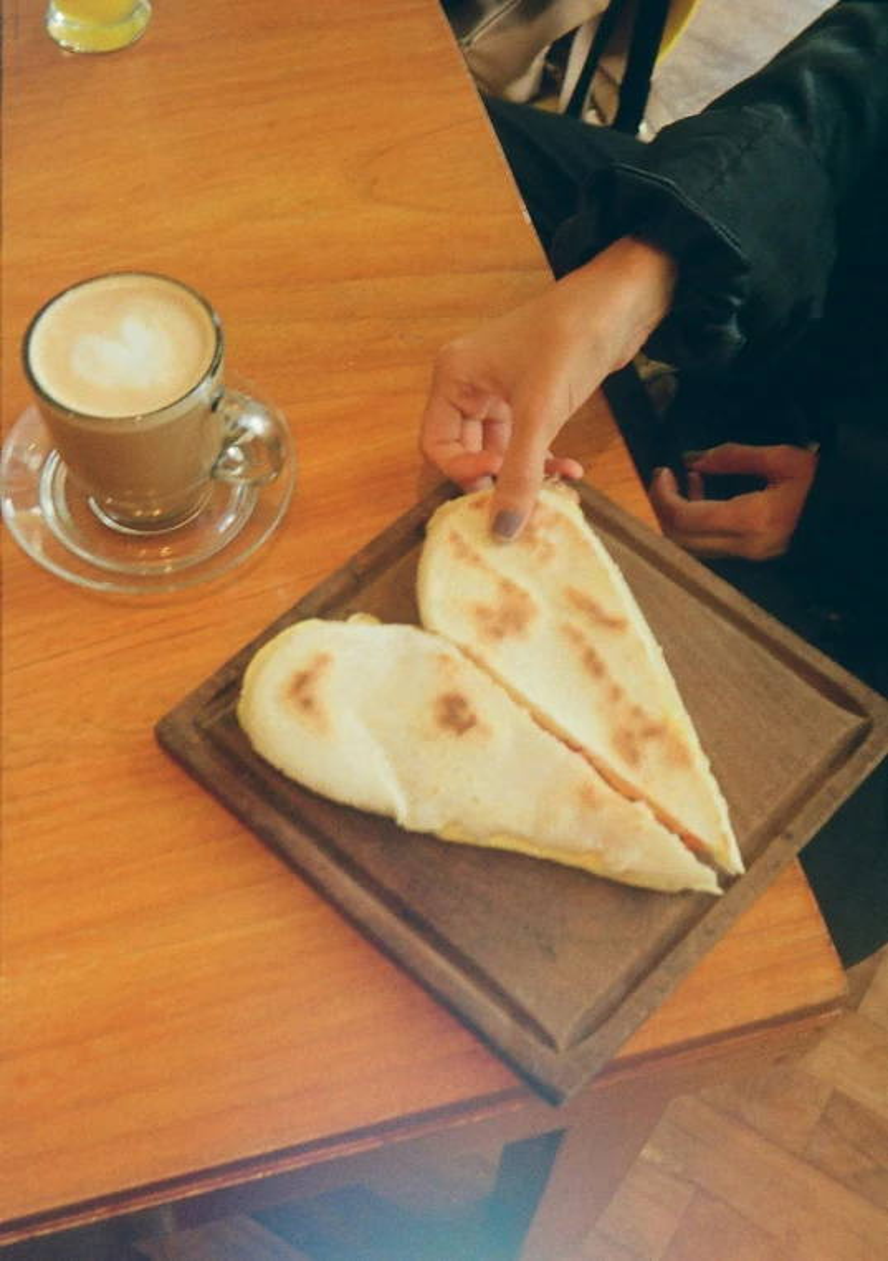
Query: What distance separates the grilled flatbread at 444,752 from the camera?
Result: 23.8 in.
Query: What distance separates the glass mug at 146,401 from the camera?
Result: 24.3 in.
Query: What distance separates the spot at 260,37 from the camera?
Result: 32.9 in.
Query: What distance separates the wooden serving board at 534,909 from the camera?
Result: 23.1 in.
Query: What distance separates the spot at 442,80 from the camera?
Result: 32.4 in.
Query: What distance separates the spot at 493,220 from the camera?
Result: 30.5 in.
